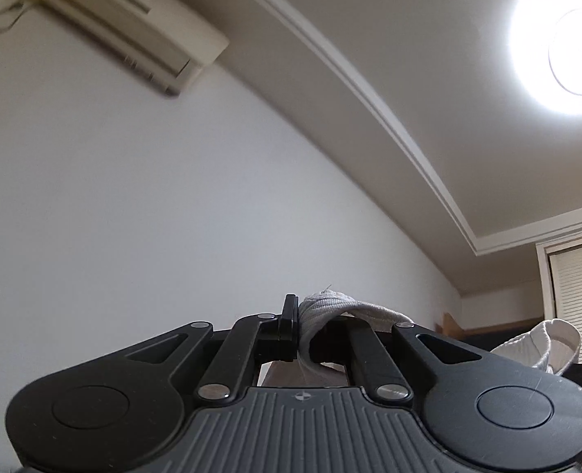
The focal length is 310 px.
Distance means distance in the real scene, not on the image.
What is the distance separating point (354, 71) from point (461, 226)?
1.271 meters

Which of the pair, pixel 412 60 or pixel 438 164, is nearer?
pixel 412 60

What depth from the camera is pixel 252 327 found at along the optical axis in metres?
0.096

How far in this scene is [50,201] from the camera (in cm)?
61.9

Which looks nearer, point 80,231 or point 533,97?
point 80,231

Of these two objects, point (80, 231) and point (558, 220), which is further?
point (558, 220)

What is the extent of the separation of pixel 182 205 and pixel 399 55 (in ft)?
3.634

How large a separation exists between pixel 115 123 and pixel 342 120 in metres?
1.009

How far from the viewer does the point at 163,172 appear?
0.888m

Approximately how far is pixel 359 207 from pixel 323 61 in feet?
2.638

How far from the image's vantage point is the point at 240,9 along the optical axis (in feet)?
3.165

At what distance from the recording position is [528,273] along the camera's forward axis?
6.557 feet

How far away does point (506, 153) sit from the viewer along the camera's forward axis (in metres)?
1.364

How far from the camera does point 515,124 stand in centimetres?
119.2

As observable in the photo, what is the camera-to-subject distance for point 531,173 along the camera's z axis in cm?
139.6

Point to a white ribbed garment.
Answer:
[333, 308]

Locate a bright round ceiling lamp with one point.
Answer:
(575,42)

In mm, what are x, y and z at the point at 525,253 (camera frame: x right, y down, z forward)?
(1783, 140, 1820)

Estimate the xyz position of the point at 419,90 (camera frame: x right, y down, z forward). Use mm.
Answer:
(610, -699, 1248)
